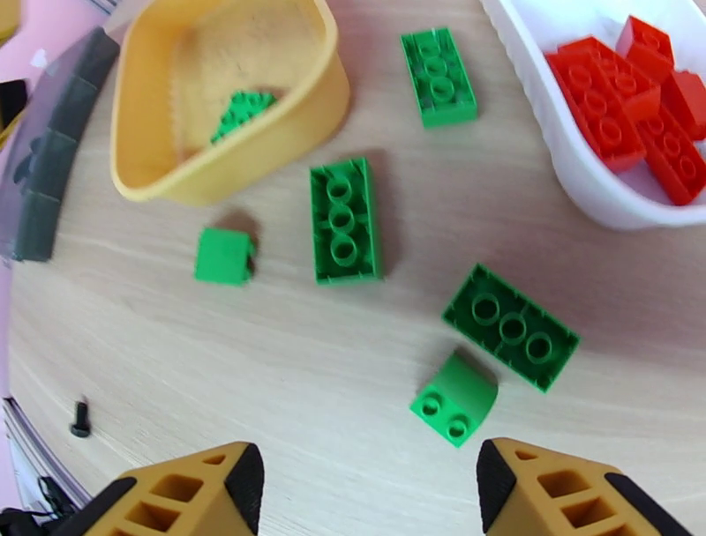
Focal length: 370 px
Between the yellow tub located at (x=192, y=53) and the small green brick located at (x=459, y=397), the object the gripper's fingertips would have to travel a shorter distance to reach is the small green brick.
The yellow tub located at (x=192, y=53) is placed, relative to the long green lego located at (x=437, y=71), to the left in this shot.
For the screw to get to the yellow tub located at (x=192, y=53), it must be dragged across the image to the right.
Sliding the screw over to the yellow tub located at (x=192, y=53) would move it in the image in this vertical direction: up.
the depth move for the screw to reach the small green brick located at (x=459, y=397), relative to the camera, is closer
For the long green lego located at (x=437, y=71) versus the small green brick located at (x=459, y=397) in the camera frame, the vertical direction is up.
